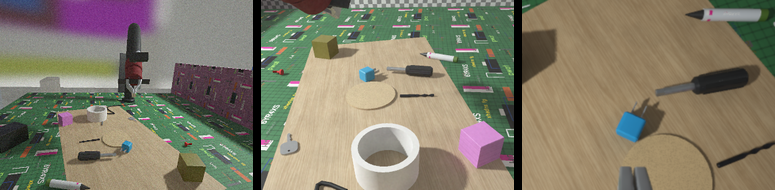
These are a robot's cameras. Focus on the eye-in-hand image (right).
Judging from the image, how far is pixel (x=624, y=45) from pixel (x=715, y=130), in cm? Tell me briefly.
Answer:
About 15.9cm.
How far from the camera would you say pixel (x=624, y=45) is, in cm? Tell me briefly.
Answer:
Estimated at 32.6cm.
Compared with pixel (x=539, y=177), is the marker at (x=730, y=15) closer to the camera?
Answer:
No.
Judging by depth only, is the charger at (x=631, y=125) nearer to the viewer than pixel (x=634, y=62)?
Answer:
Yes.
What's the depth of the screwdriver at (x=710, y=82) in this frame, in cm? Tell me briefly.
Answer:
29.6cm.
Order the coaster at (x=674, y=175) and pixel (x=738, y=110) by distance to the camera: which is closest? Answer in a sentence.
Answer:
The coaster at (x=674, y=175) is in front.
